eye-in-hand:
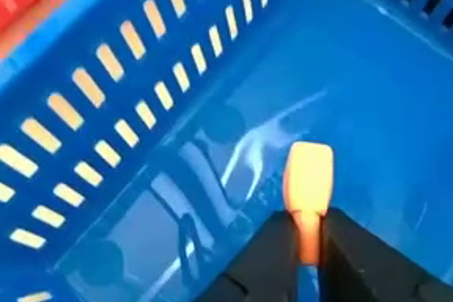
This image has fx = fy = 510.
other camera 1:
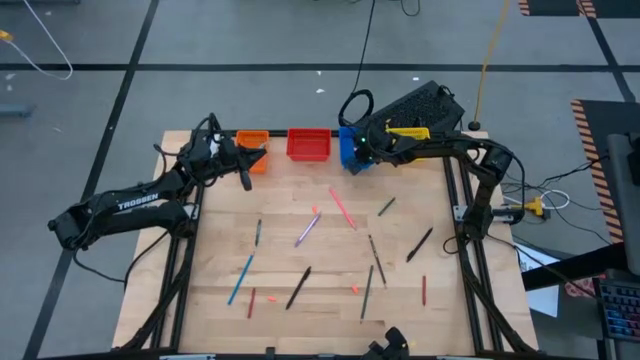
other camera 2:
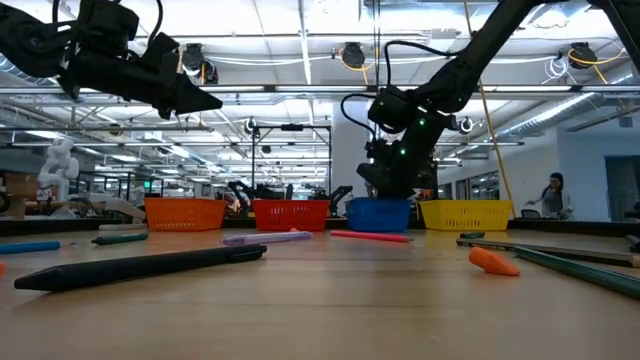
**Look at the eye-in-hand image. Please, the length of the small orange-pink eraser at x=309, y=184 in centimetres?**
around 2.5 cm

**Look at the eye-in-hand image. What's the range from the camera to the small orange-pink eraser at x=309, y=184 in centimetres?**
around 10.5 cm

